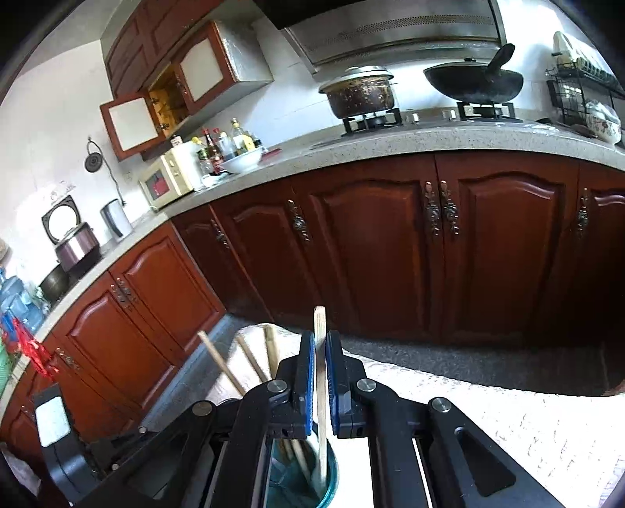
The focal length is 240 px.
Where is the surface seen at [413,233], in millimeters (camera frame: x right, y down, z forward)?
(261, -119, 598)

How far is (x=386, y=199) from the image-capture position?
1.881 feet

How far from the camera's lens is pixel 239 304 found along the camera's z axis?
4.197 ft

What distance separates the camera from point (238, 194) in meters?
0.77

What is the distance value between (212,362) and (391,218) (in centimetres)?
117.6

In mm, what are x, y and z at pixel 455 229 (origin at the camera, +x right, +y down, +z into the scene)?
(355, -121, 530)

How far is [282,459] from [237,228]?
826 millimetres

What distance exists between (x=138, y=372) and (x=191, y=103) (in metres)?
1.39

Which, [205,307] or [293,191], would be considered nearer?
[293,191]

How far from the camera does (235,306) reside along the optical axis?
1.33 meters

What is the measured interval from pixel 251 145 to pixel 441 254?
948 mm

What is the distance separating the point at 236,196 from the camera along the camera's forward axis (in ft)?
2.56

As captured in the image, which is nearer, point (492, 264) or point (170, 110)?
point (492, 264)

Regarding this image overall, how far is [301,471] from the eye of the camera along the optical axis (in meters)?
0.20

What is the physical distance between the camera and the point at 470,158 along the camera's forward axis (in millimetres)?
402

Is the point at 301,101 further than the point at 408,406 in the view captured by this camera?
Yes

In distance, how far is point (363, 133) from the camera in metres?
0.58

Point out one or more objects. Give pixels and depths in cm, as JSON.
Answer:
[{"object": "cup", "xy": [330, 481], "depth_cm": 14.3}]
